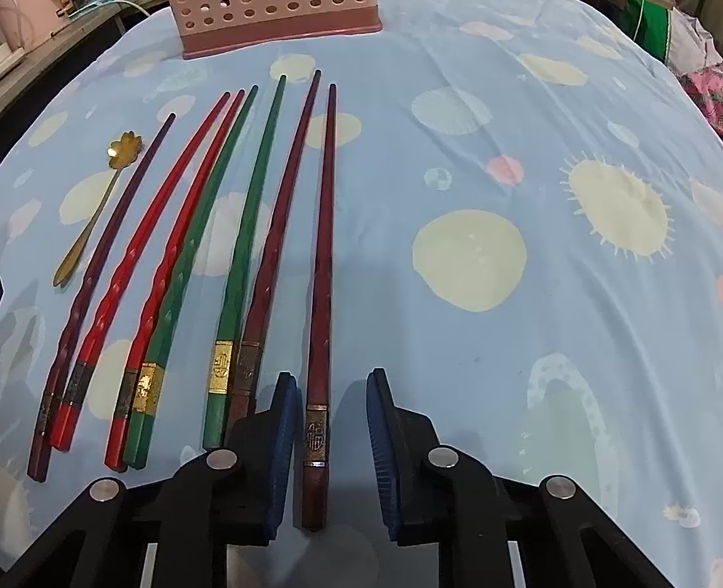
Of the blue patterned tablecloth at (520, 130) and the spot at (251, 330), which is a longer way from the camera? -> The blue patterned tablecloth at (520, 130)
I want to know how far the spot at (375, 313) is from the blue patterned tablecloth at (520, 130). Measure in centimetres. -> 13.8 cm
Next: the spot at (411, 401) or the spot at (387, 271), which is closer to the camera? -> The spot at (411, 401)
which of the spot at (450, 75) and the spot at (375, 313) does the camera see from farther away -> The spot at (450, 75)
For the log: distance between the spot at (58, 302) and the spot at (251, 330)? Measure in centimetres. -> 11.4 cm
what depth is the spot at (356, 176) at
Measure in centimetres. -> 17.8 cm
